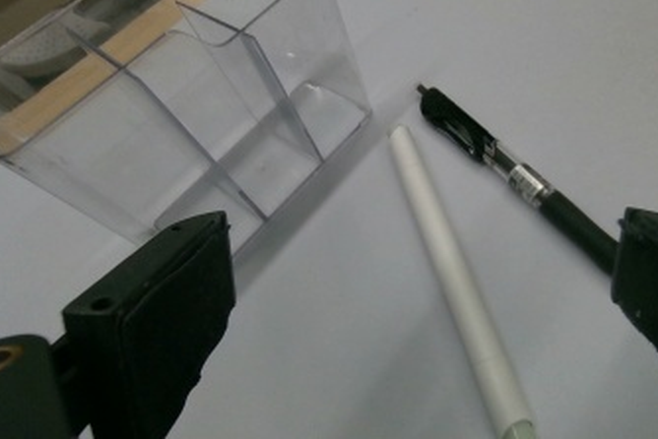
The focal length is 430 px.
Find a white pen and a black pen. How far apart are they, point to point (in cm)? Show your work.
White pen: at (454, 284), depth ≈ 16.8 cm
Black pen: at (513, 174), depth ≈ 18.5 cm
Offset in the image plane ≈ 5.3 cm
Depth offset = 18.5 - 16.8 = 1.7 cm
Total distance = √(offset in the image plane² + depth offset²) = √(5.3² + 1.7²) = 5.6 cm
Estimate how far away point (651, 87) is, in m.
0.203
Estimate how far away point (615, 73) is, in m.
0.212
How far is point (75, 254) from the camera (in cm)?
23.0
